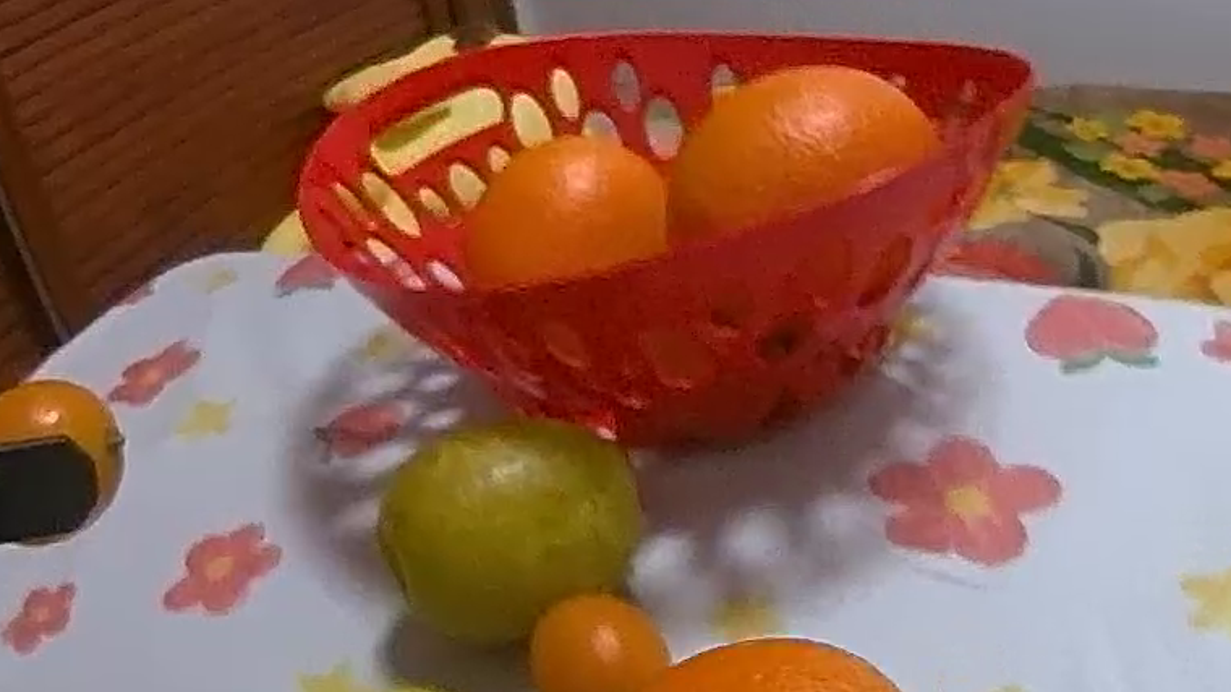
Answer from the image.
1. So how far is the red perforated basket at pixel 721,337 from the yellow-green fruit at pixel 514,519? Answer in mm.
approximately 68 mm
2. What's the distance from my viewpoint to the red perforated basket? Answer in mm.
approximately 248 mm
3. What width must the gripper clear to close on the yellow-green fruit at pixel 514,519? Answer in mm.
approximately 65 mm
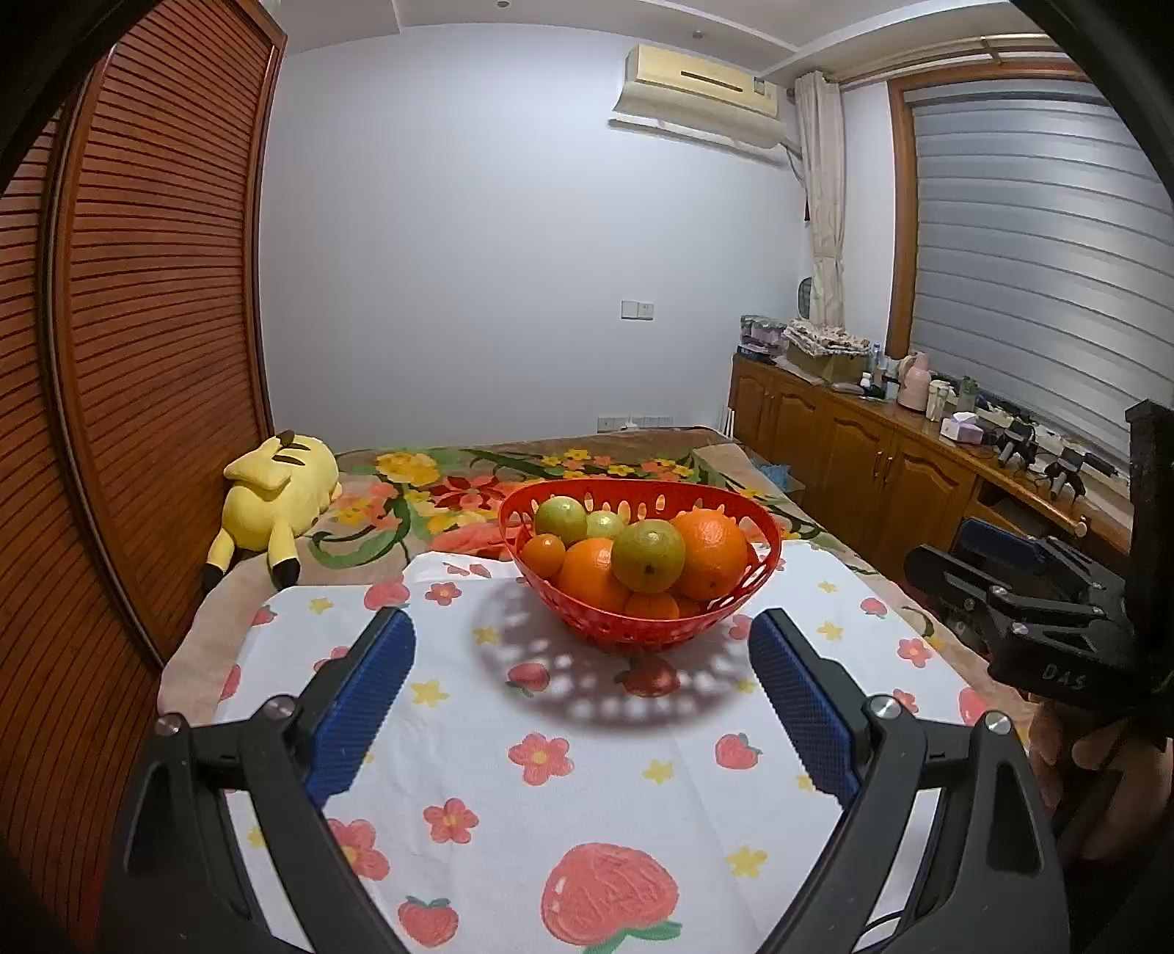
4. So how far is the white flowered cloth at pixel 552,793 from the floral blanket at pixel 409,501? Answer in mm.
approximately 1025 mm
5. What's the distance from my viewpoint to the big green fruit at pixel 650,548? Answer in mm.
approximately 326 mm
6. What width must the gripper clear to close on the big green fruit at pixel 650,548? Answer in mm.
approximately 55 mm
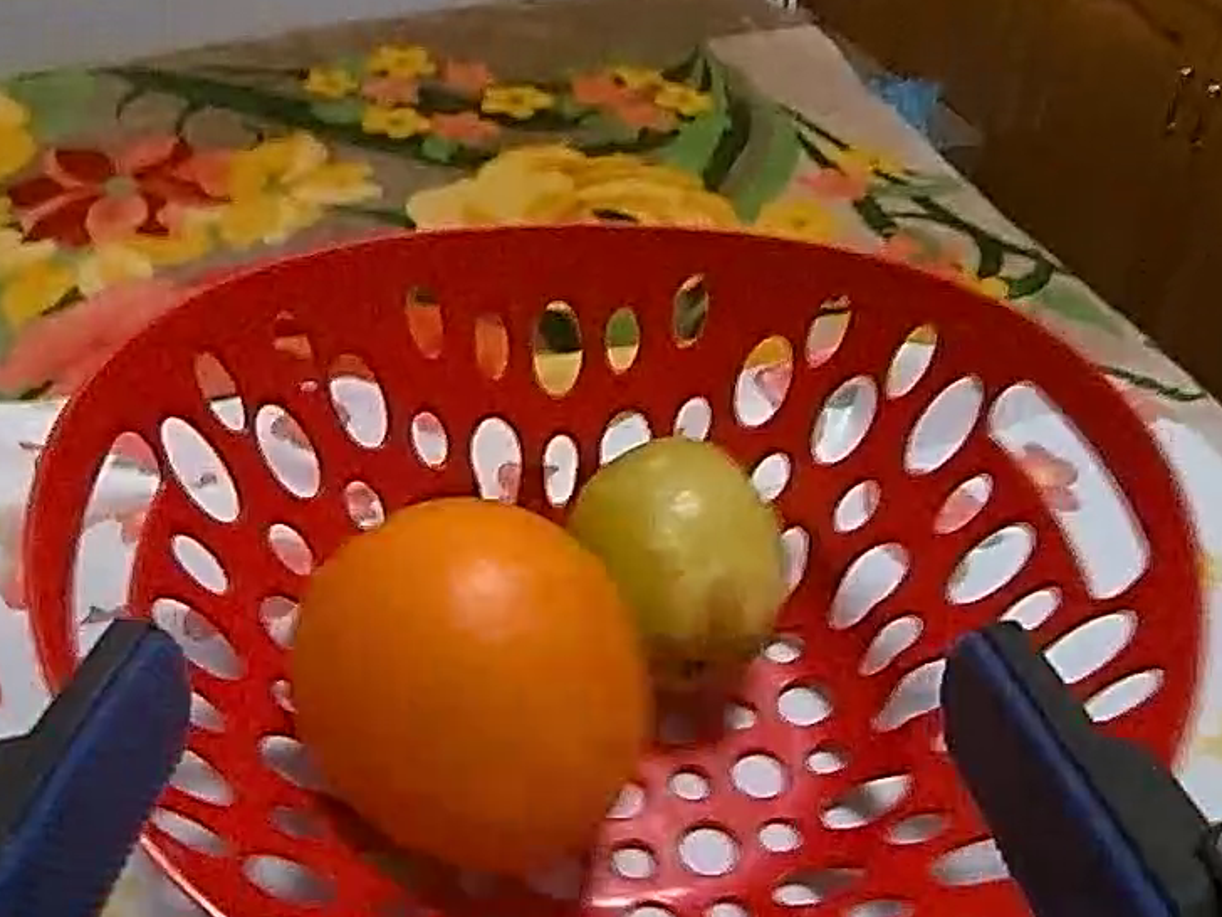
7. So how far is the red perforated basket at pixel 789,896 from the big orange at pixel 472,699? Answer in mm.
approximately 101 mm
8. What's the distance from my viewpoint to the big orange at pixel 472,699? Answer in mm.
approximately 189 mm
9. What width must the gripper clear to close on the big orange at pixel 472,699? Answer in mm.
approximately 76 mm
